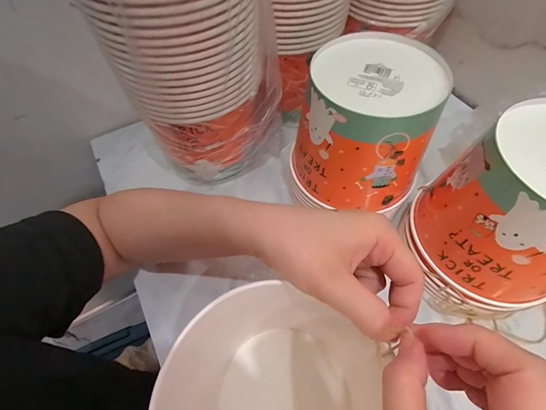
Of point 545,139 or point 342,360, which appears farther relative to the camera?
point 342,360

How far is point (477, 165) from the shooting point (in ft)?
0.816

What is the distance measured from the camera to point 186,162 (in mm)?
400

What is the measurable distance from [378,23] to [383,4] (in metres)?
0.024

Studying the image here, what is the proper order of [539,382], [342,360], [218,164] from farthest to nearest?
[218,164] → [342,360] → [539,382]

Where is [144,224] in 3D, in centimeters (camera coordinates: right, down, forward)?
(-12.5, 1.9, 28.3)

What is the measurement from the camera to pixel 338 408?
28.3cm

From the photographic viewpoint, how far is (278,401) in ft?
0.937

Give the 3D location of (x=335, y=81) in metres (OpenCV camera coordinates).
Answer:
(0.060, -0.119, 0.279)

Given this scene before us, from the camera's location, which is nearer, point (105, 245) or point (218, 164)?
point (105, 245)

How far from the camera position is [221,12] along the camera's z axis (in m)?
0.244

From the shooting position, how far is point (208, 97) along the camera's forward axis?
0.305m

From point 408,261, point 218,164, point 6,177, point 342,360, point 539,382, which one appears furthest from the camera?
point 6,177

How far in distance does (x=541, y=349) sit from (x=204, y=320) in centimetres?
35.6

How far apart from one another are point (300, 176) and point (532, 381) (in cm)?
27.8

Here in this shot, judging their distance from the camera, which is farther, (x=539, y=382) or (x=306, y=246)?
(x=306, y=246)

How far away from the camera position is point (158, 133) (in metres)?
0.360

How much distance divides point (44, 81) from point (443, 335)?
0.538 meters

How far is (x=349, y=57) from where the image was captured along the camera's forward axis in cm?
29.8

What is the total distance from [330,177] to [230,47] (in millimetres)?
164

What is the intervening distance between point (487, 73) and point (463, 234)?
35.5cm

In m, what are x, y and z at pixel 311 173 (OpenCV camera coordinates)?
(0.045, -0.036, 0.339)

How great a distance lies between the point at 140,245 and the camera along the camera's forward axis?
0.309m
